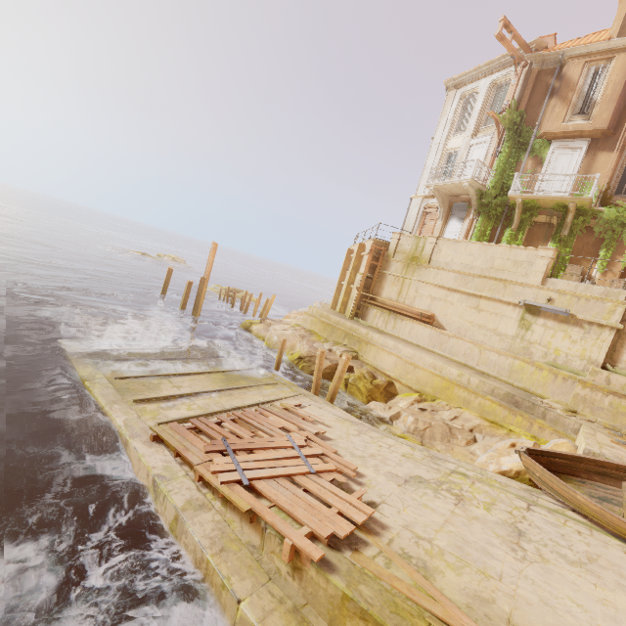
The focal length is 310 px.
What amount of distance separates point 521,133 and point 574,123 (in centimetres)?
252

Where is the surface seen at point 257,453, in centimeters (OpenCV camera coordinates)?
(-126, 321, 716)

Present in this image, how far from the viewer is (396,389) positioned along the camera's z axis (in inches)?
573

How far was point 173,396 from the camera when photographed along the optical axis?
988 centimetres

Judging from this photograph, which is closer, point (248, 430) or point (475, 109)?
point (248, 430)

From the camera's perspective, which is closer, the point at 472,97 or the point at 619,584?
the point at 619,584

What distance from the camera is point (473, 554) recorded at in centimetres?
523

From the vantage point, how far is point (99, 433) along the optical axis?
803 centimetres

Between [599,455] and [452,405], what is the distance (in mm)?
4916

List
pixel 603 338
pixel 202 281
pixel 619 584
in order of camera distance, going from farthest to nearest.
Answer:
1. pixel 202 281
2. pixel 603 338
3. pixel 619 584

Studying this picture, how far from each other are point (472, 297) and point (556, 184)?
752cm

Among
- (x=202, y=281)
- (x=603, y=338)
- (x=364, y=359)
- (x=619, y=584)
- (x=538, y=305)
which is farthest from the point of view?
(x=202, y=281)

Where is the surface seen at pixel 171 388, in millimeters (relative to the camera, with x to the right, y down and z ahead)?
(-4748, 2547, 10516)

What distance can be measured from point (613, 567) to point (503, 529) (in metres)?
1.66

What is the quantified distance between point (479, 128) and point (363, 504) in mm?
23887

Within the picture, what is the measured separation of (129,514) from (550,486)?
9.00 metres

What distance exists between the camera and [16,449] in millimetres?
7375

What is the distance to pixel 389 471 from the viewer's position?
299 inches

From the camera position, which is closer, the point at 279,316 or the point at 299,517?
the point at 299,517

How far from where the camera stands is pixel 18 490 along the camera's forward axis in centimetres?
630

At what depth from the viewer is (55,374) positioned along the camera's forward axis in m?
11.2

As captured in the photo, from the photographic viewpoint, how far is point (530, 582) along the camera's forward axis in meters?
4.78

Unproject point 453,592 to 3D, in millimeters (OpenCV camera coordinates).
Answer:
(2006, 3990, 4473)
